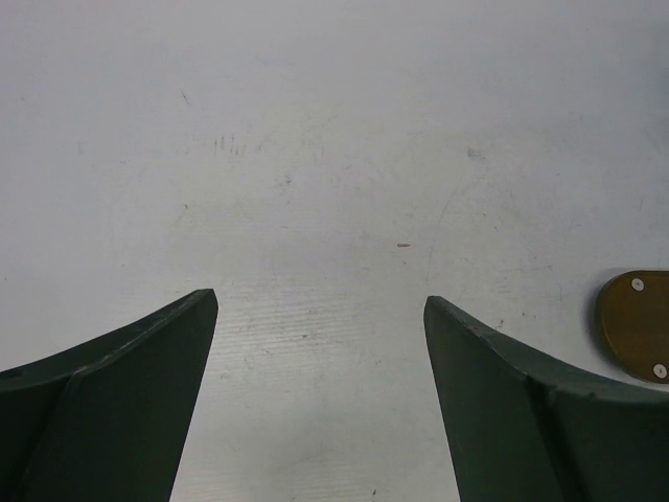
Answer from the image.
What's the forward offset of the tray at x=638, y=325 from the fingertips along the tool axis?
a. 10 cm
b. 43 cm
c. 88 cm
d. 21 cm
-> a
